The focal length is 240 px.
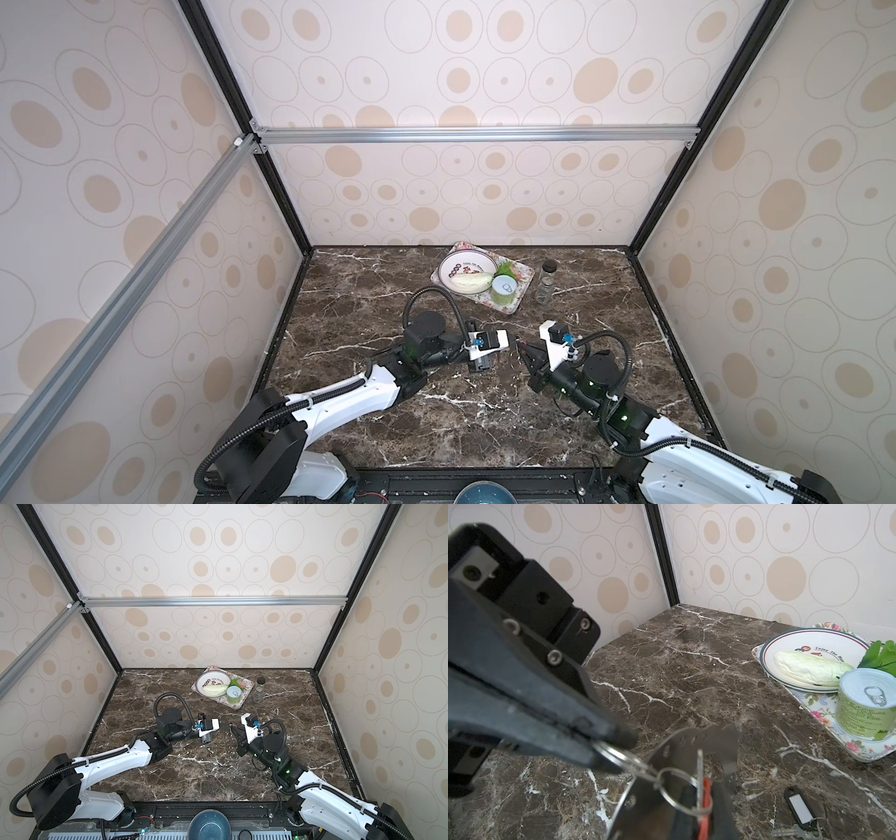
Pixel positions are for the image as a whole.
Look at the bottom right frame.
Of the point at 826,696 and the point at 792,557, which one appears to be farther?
the point at 792,557

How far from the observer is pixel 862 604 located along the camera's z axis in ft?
1.53

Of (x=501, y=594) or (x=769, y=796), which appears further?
(x=769, y=796)

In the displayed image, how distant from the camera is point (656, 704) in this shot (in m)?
0.48

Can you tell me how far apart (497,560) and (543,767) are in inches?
15.48

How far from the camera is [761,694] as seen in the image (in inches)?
16.61

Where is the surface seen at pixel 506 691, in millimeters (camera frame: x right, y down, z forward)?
(-45, 5, 73)

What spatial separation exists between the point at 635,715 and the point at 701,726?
0.441 ft

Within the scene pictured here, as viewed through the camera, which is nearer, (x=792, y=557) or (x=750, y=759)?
(x=750, y=759)

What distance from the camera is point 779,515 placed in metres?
0.50

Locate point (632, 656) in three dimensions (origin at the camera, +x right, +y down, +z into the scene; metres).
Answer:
(-0.097, -0.038, 0.648)

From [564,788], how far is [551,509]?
60.6 cm

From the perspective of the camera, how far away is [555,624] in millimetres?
136

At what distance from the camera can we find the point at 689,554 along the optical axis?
0.77 metres

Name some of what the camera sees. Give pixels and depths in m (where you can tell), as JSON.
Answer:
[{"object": "split ring", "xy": [633, 763]}, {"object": "table", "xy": [676, 679], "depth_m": 0.521}, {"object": "sealed can", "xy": [869, 706], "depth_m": 0.269}, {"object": "black-tag key", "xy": [801, 808], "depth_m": 0.265}, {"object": "keyring", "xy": [700, 779]}, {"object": "red-tag key", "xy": [701, 837], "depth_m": 0.069}]

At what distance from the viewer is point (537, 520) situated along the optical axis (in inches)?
24.20

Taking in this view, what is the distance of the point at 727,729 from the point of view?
379mm

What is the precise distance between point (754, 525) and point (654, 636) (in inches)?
15.02
